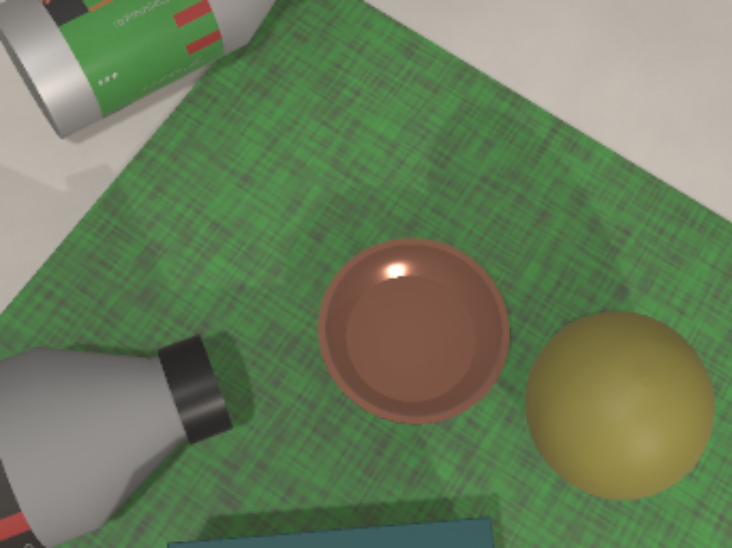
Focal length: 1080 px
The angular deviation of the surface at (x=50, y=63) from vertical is 58 deg.
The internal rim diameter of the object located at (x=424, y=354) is 2.3 inches.
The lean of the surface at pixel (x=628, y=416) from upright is 68 deg.
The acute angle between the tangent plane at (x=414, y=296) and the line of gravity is 90 deg.
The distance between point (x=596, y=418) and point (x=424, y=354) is 2.8 inches.
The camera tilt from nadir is 19 deg.
